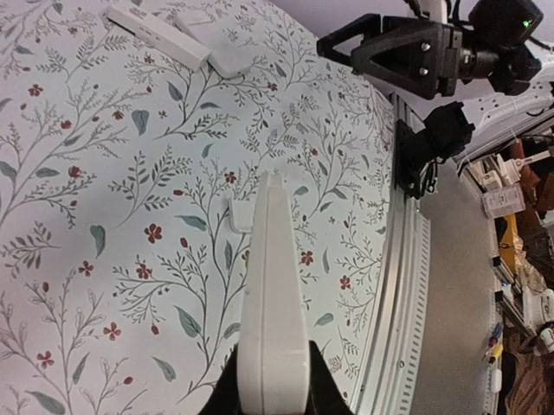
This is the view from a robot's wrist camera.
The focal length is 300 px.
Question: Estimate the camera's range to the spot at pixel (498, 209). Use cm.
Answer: About 72.8 cm.

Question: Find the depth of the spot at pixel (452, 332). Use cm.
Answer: Somewhere near 43.9 cm.

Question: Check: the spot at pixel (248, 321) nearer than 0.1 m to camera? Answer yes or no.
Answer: Yes

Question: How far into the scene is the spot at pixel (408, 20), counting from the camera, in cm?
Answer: 20.2 cm or so.

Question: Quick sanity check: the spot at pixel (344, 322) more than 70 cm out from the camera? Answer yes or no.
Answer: No

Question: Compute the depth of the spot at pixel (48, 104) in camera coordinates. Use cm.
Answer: Maybe 22.5 cm.

